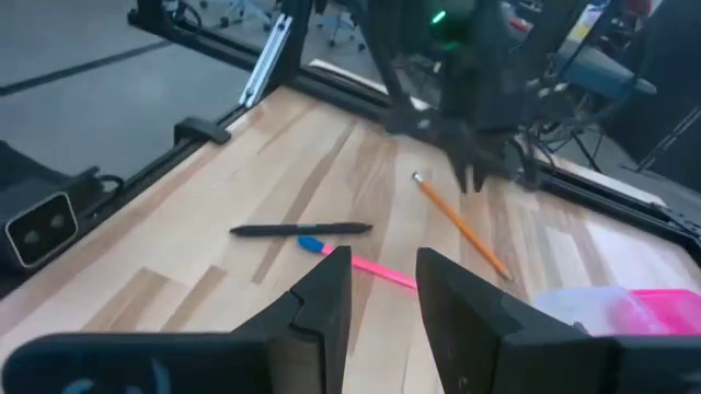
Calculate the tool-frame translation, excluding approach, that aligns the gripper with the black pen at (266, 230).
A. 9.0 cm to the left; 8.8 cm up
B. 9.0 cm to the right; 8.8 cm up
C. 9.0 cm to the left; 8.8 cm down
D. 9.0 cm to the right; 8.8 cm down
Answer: C. 9.0 cm to the left; 8.8 cm down
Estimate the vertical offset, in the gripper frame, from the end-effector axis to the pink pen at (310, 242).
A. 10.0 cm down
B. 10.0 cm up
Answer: A. 10.0 cm down
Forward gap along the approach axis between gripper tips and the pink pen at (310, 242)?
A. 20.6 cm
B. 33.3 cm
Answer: A. 20.6 cm
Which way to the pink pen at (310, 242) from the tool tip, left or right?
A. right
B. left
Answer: B. left
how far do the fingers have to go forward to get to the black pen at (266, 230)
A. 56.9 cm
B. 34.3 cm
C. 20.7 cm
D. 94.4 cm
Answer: C. 20.7 cm
